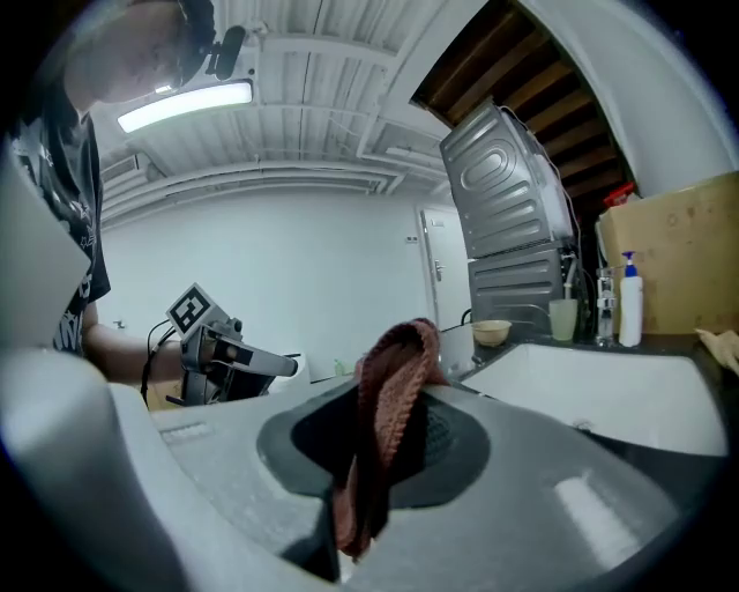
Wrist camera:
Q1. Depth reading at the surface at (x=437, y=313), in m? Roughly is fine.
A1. I'd say 2.6 m.

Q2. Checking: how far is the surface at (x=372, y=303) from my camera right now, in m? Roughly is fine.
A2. About 2.3 m.

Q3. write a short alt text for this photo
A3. fisheye view of a gripper holding a reddish-brown cloth near a white sink, with a person standing at the left.

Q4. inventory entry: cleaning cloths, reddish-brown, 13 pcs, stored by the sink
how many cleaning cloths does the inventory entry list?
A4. 13 pcs

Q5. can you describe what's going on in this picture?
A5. a wide fisheye view shows a gripper holding a reddish-brown textured cloth in a white-walled room. a person in a dark patterned t-shirt stands on the left with another handheld device that has a black and white marker on it. on the right there's a white sink with a few items along its edge, and grey metallic appliance-like units stacked behind it.

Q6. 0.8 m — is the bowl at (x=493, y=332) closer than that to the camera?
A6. Yep.

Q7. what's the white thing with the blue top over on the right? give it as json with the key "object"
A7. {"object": "pump bottle"}

